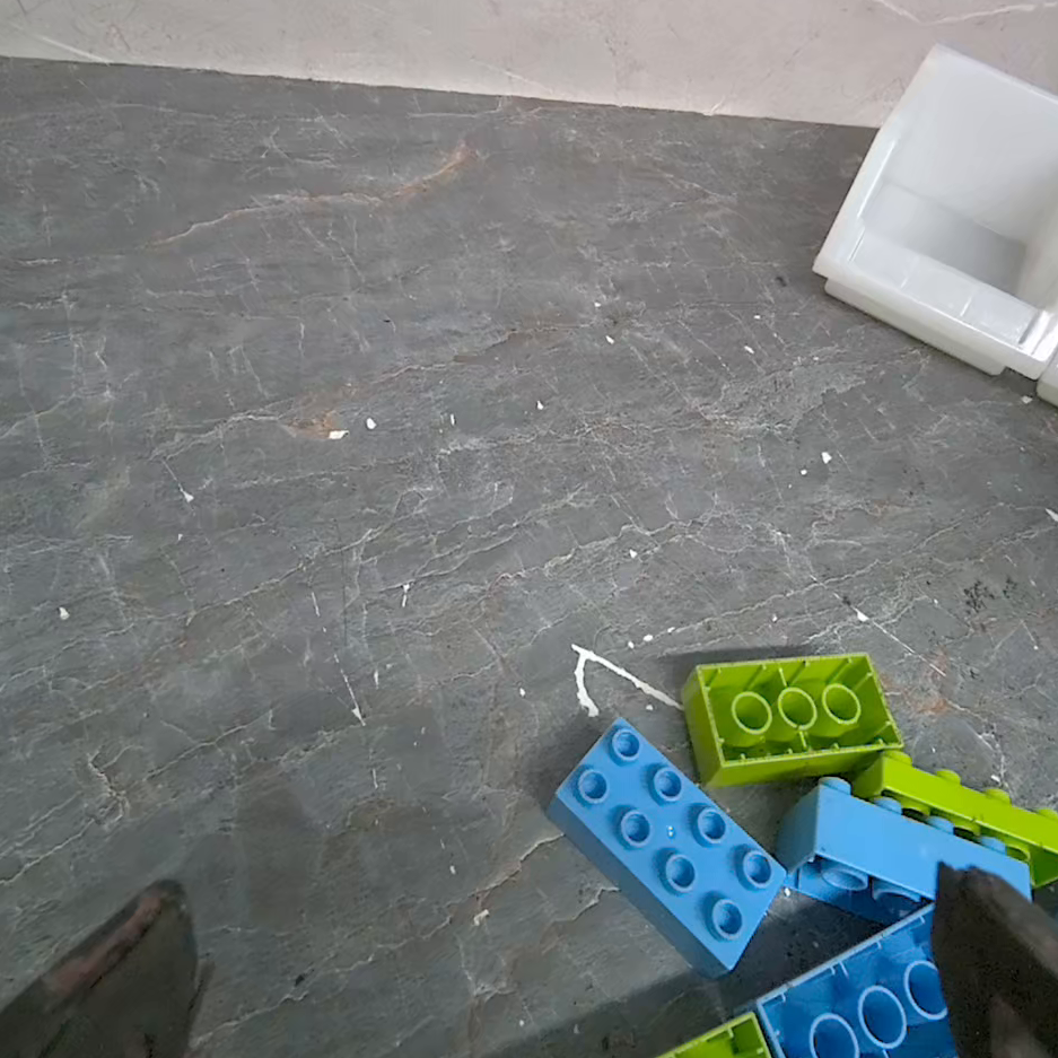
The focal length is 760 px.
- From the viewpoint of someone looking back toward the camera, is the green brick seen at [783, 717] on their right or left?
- Left.
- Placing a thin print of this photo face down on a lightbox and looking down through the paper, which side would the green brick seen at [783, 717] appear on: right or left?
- Left.
